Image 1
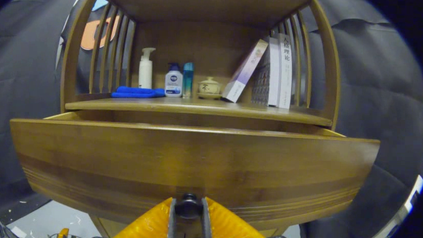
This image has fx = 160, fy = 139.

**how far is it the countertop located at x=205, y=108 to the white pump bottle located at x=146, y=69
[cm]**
Approximately 35.1 cm.

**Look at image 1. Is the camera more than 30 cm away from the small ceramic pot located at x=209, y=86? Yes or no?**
Yes.

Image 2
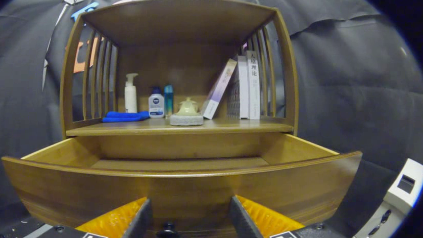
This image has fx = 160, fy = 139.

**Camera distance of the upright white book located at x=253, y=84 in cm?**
Approximately 52.2 cm.

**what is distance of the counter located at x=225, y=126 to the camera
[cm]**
Approximately 36.2 cm.

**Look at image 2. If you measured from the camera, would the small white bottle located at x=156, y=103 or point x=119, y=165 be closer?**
Point x=119, y=165.

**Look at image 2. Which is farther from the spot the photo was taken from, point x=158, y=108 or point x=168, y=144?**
Point x=158, y=108.

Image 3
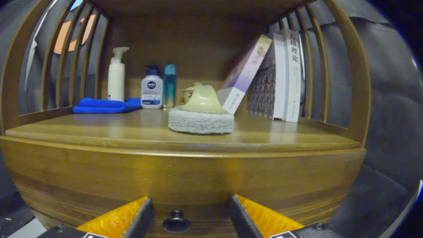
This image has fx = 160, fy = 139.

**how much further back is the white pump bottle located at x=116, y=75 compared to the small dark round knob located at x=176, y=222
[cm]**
Approximately 23.9 cm.

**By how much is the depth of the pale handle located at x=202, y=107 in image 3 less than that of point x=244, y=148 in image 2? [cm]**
29.3 cm.

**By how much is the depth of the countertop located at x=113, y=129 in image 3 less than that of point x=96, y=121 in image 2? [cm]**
26.1 cm.

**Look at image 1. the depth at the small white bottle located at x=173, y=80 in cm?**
Approximately 53.5 cm.

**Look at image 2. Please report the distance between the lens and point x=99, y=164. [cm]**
Approximately 35.0 cm.

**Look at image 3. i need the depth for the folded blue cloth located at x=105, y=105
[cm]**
Approximately 29.9 cm.

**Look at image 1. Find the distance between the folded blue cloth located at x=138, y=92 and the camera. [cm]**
Approximately 43.2 cm.

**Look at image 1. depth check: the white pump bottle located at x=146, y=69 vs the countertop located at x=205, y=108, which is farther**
The white pump bottle.

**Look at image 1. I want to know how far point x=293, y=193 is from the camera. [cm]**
Approximately 14.9 cm.

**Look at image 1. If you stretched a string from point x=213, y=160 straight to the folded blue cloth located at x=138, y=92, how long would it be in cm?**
Approximately 38.7 cm.

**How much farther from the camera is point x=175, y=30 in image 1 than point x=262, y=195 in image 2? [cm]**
39.3 cm.

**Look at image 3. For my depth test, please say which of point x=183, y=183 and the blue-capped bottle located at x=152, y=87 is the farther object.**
The blue-capped bottle located at x=152, y=87.

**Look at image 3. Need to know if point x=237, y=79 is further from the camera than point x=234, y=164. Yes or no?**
Yes.

